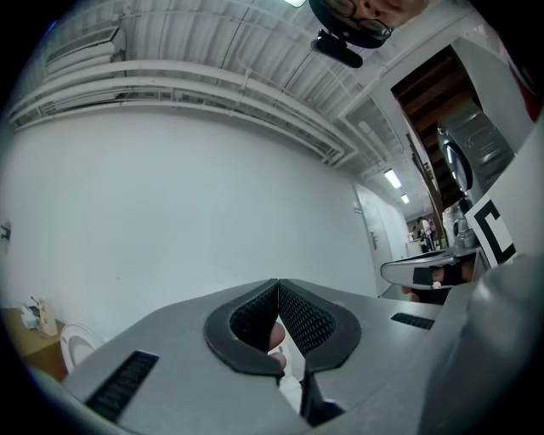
1. Find out if point x=179, y=160 is farther than 6 feet from the camera
Return a boolean.
False
2. How far away from the viewer does point x=352, y=239 sit? (in feet) Leave out the unit.
5.1
3. Report the depth value at point x=183, y=173. (in feet) Leave out the unit.
2.7
4. Report the depth value at point x=318, y=176. (in feet) Leave out the unit.
5.3
5. Point x=377, y=223 vs point x=348, y=134: is the first one farther from the camera? Return a boolean.
True
6. Estimate the real-world distance between point x=183, y=173 and point x=352, y=239. (in feet) Leave out the unit.
6.4
7. the depth at point x=341, y=252? (in feet) Leave out the unit.
4.4
